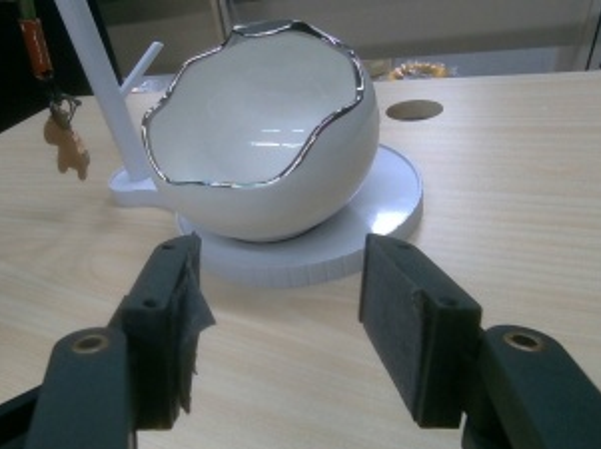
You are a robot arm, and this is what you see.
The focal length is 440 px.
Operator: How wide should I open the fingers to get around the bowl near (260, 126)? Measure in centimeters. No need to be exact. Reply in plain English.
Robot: A gripper closing on the bowl near (260, 126) needs an opening of about 12 cm.
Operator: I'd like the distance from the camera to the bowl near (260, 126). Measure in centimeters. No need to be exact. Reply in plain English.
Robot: From the lens, the bowl near (260, 126) is about 29 cm away.
